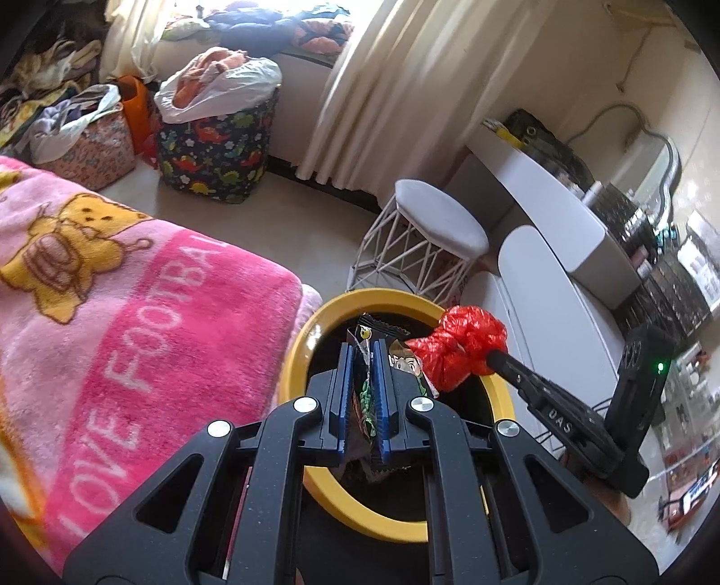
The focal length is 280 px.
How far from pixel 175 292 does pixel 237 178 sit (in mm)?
951

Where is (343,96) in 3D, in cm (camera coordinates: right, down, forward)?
(-6.8, -76.9, 93.3)

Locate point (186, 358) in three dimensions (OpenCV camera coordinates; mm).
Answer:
(-146, 61, 196)

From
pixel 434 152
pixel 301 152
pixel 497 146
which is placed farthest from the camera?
pixel 301 152

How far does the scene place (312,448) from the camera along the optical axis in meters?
0.06

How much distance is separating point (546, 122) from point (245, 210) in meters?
1.56

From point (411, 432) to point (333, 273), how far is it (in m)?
1.02

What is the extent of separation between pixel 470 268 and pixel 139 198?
4.464 feet

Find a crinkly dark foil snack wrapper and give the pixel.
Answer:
[366,396]

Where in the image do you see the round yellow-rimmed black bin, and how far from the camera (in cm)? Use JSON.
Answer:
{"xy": [297, 356], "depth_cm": 21.2}

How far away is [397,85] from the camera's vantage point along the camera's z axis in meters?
0.93

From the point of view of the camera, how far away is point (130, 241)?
224 mm

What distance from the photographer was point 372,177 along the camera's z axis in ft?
4.24

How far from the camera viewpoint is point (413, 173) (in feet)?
3.89

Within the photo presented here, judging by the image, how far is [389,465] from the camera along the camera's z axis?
0.07 m

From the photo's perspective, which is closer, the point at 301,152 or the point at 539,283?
the point at 539,283

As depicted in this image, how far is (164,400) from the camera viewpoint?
0.537 feet

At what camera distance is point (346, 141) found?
1.12m

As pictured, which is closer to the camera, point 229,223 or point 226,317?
point 226,317
